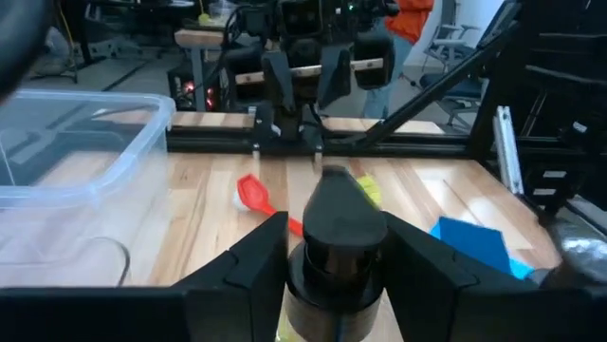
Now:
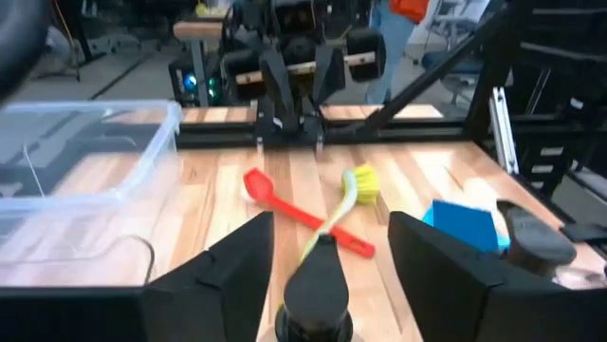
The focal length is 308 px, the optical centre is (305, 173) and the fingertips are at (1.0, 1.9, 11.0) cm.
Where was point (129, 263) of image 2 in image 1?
[103, 269]
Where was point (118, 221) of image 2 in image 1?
[94, 221]
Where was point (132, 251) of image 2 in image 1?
[107, 256]
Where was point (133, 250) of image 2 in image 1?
[108, 255]
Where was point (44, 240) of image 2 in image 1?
[11, 240]
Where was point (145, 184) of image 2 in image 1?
[129, 180]
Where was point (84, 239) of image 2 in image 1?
[53, 240]
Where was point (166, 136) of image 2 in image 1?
[156, 130]
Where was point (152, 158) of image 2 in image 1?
[137, 150]
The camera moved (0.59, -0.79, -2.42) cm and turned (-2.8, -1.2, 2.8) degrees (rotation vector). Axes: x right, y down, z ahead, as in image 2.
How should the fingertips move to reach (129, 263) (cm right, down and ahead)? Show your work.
Match in image 1: (103, 269)
Lens distortion: small
With the camera's turn undone = (103, 269) rotated by (2.8, 1.2, -2.8) degrees = (119, 261)
Parallax in x = 119 - 129 = -10 px
Pixels from centre = 119 - 305 = -186 px
Depth = (focal length · move right - pixels from centre · move ahead) / parallax = (308 · 0.59 - (-186) · (-2.42)) / (-10) = (181.72 - 450.12) / (-10) = -268.4 / (-10) = 26.8 cm
Right of the camera ≈ -15.5 cm
Down from the camera ≈ 7.9 cm
Offset = (right, down, depth) - fingertips = (-15.5, 7.9, 26.8) - (1.0, 1.9, 11.0) = (-16.5, 6.0, 15.8) cm
Between the fingers? no
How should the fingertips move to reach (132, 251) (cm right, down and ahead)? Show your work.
Match in image 1: (107, 256)
Lens distortion: small
With the camera's turn undone = (107, 256) rotated by (2.8, 1.2, -2.8) degrees = (122, 248)
Parallax in x = 122 - 132 = -10 px
Pixels from centre = 122 - 305 = -183 px
Depth = (focal length · move right - pixels from centre · move ahead) / parallax = (308 · 0.59 - (-183) · (-2.42)) / (-10) = (181.72 - 442.86) / (-10) = -261.14 / (-10) = 26.1 cm
Right of the camera = (x - centre x) · depth / focal length = (132 - 305) · 26.1 / 308 = -14.7 cm
Down from the camera = (y - centre y) · depth / focal length = (251 - 173) · 26.1 / 308 = 6.6 cm
Offset = (right, down, depth) - fingertips = (-14.7, 6.6, 26.1) - (1.0, 1.9, 11.0) = (-15.7, 4.7, 15.1) cm
Between the fingers? no
